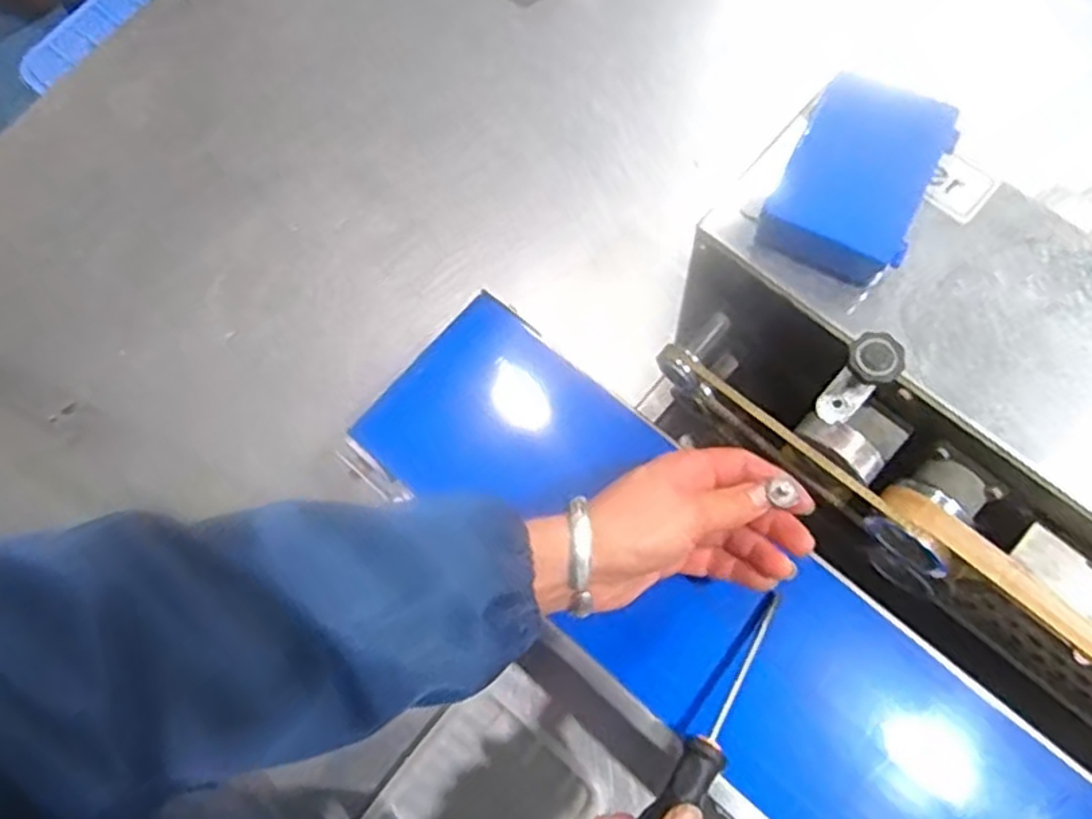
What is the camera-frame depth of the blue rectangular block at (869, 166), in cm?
42.4
